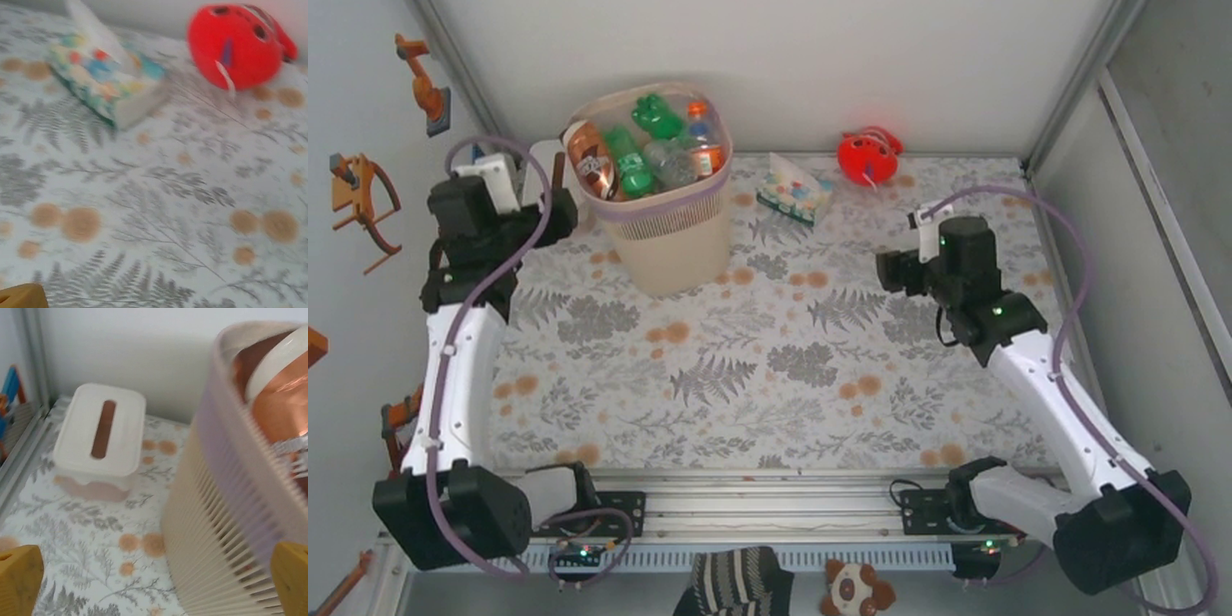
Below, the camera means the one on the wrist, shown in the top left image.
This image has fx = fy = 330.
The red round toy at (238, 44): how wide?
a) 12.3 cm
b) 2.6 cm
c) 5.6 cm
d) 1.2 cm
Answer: a
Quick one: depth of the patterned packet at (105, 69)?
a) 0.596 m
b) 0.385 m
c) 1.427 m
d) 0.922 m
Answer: b
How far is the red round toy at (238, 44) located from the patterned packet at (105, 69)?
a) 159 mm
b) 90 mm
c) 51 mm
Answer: a
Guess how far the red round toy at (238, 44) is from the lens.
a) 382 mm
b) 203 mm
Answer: a
